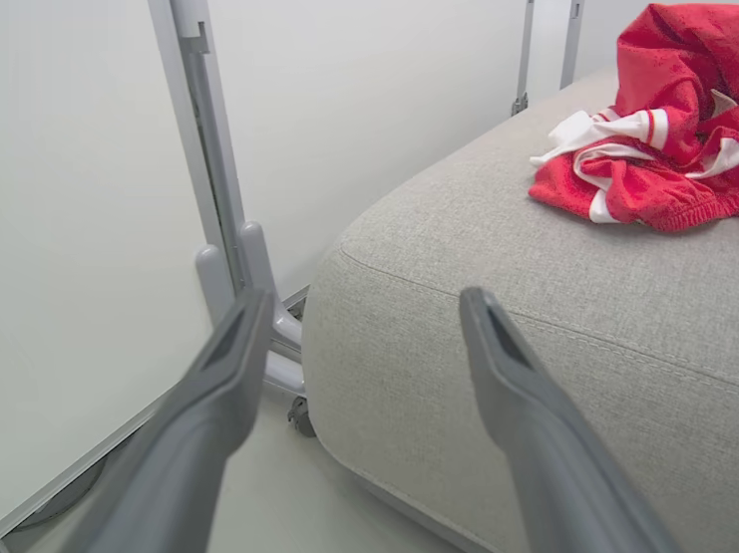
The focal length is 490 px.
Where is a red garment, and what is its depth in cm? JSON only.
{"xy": [684, 158], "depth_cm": 35.5}
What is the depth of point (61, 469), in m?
0.532
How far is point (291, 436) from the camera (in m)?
0.664
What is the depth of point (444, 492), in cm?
40.1
